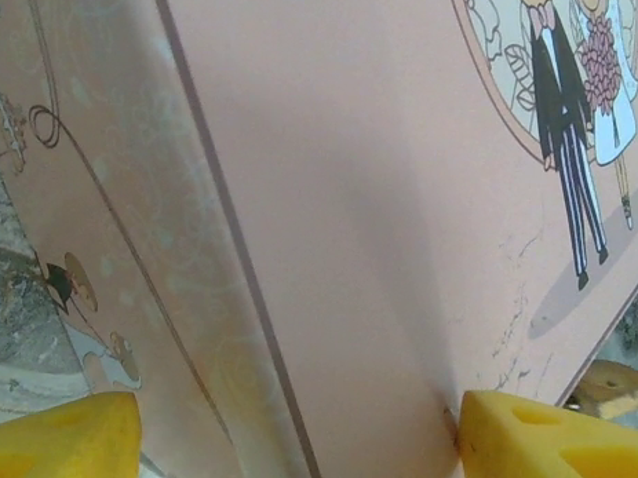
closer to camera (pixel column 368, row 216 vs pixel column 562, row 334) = Pixel column 368, row 216.
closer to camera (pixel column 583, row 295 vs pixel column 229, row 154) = Pixel column 229, row 154.
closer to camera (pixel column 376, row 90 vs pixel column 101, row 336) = Pixel column 376, row 90.
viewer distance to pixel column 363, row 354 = 3.1 inches.
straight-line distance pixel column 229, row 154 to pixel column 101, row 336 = 2.6 inches.
